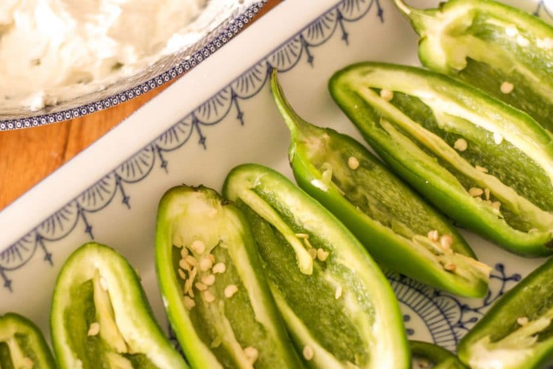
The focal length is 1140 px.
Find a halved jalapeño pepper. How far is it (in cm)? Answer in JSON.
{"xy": [233, 320], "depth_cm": 26.9}
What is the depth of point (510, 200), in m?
0.279
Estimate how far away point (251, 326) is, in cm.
26.9
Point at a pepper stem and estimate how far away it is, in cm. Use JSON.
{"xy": [288, 110], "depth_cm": 28.2}
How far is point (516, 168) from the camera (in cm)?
28.2
